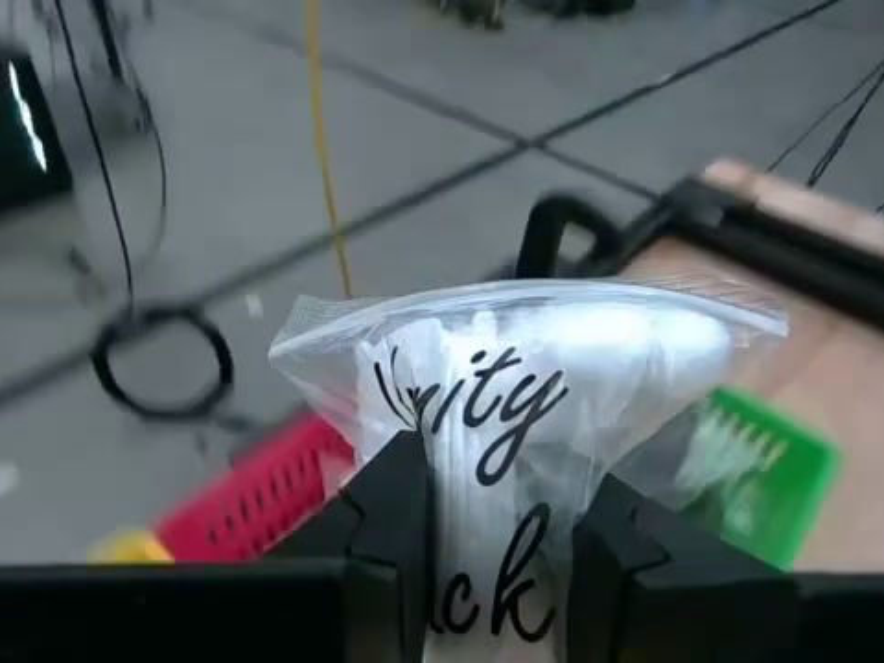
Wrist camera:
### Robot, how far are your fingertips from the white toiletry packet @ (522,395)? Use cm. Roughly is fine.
2 cm

